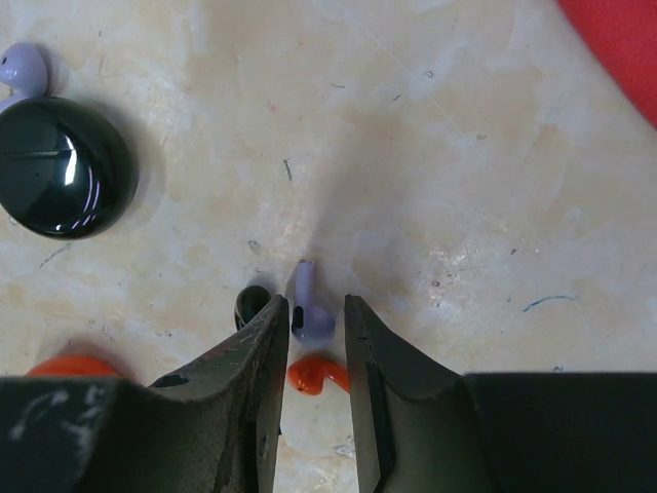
Please report the distance between the lens and the point at <489, 314>. Round it. -> around 0.15 metres
quick q: the point at <616, 201> under 0.2 metres from the cam? Return a boolean. -> true
Which one is less deep in the scene, the point at <473, 87> or the point at <100, 285>? -> the point at <473, 87>
How far does the camera sit from the point at <562, 112>? Round it. -> around 0.13 metres
What's the depth to the point at <606, 216>? Round it. -> around 0.13 metres
